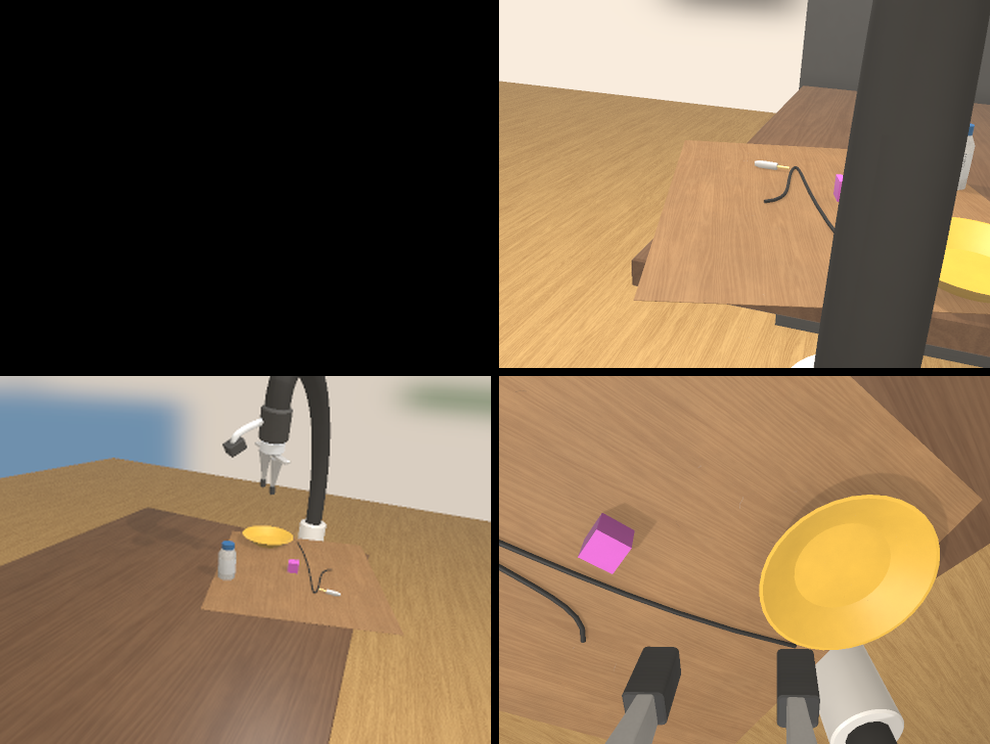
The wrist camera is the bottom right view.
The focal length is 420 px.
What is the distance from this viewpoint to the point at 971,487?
1.125 ft

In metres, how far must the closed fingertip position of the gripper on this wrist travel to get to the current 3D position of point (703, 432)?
0.201

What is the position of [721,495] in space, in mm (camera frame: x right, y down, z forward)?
(-17, -49, 316)

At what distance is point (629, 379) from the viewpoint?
0.266m

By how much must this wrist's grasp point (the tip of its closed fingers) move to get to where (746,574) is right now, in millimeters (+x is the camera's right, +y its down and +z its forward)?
(6, -19, 228)

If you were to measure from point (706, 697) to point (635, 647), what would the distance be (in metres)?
0.100

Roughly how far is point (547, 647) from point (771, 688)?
21.9cm

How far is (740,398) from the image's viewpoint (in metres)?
0.281

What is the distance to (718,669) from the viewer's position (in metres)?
0.413

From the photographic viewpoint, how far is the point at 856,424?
0.300 metres

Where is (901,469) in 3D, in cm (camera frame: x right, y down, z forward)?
(12.4, -7.1, 32.4)

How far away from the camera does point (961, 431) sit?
0.315 meters

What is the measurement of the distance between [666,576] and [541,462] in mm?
124

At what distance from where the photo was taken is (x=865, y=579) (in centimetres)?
37.3

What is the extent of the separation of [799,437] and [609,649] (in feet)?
0.809

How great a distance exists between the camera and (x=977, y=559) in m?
1.507

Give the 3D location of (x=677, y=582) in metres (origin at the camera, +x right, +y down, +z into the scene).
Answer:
(-0.056, 0.018, 0.352)

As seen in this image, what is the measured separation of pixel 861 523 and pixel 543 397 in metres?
0.245

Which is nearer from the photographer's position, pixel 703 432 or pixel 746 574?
pixel 703 432

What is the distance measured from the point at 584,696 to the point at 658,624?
112mm

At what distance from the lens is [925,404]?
0.300 metres
